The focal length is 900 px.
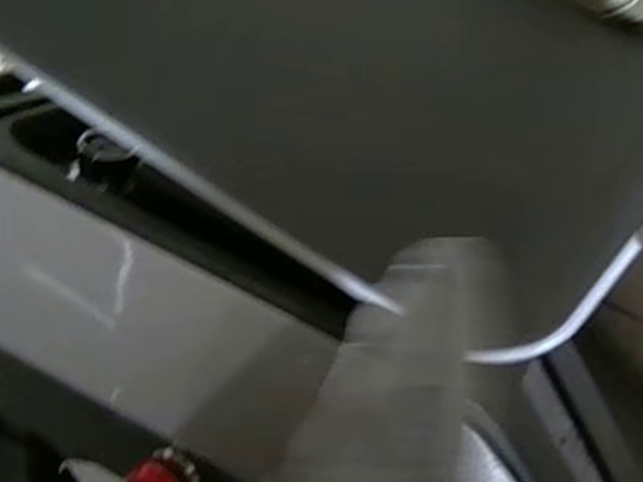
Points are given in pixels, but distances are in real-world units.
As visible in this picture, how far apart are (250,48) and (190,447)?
16.4cm

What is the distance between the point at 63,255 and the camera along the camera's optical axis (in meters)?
0.361

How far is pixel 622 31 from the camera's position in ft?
1.242

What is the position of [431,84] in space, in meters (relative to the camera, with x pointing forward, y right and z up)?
(0.322, 0.039, 0.055)

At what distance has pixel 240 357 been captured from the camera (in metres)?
0.333

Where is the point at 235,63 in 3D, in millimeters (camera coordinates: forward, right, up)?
(296, -25, 54)

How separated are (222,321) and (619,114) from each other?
168 mm

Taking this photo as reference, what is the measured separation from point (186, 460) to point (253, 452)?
5.0 cm

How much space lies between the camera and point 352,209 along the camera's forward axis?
0.256m

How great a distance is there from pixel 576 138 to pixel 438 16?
75 mm

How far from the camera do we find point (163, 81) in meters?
0.277

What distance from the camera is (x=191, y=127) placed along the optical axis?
0.265 meters

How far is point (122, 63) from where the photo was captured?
0.278 m

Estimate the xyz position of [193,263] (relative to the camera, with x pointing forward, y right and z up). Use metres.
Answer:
(0.327, -0.042, -0.009)

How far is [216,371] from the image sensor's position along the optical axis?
344 mm

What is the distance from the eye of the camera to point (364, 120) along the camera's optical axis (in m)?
0.295
